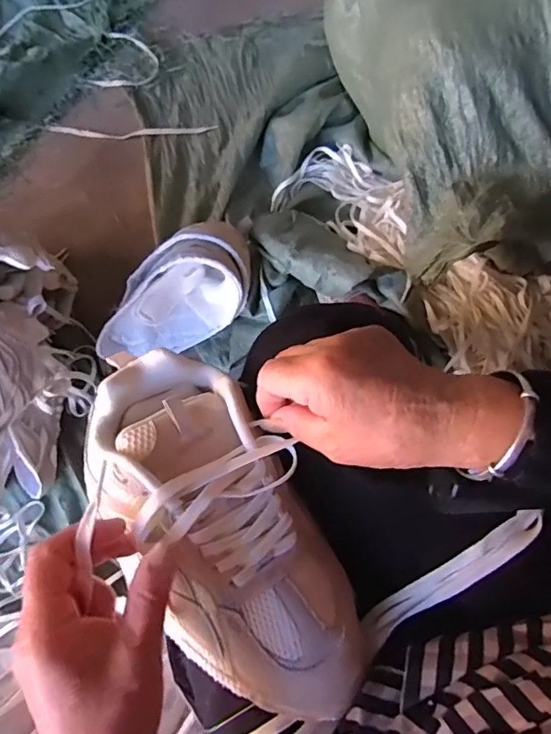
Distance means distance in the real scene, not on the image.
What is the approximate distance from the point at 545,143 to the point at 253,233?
40.4cm

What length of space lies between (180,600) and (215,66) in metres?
0.946

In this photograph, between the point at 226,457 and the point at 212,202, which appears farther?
the point at 212,202

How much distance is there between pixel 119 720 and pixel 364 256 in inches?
24.86

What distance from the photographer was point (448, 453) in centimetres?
25.5

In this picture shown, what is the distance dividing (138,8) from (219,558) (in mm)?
1080

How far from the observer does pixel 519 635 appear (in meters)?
0.306

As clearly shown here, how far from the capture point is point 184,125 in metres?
0.909

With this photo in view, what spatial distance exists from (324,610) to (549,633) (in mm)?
140

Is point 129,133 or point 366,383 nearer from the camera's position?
point 366,383

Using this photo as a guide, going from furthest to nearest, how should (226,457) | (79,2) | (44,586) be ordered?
(79,2) → (226,457) → (44,586)

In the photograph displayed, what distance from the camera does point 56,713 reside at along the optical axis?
229 millimetres

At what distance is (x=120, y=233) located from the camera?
87.2cm

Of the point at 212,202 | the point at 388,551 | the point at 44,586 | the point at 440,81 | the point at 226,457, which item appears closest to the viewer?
the point at 44,586

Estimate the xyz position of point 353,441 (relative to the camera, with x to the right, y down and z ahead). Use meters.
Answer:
(0.042, 0.040, 0.266)

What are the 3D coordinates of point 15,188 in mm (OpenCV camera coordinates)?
(-462, -318, 882)

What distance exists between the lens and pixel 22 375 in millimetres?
568

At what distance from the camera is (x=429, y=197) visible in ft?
1.824

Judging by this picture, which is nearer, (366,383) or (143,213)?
(366,383)

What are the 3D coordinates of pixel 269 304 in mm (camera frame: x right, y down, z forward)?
(-10, -97, 764)

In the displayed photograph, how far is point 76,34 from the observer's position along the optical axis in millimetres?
948

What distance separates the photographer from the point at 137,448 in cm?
29.5

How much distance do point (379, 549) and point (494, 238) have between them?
311 millimetres
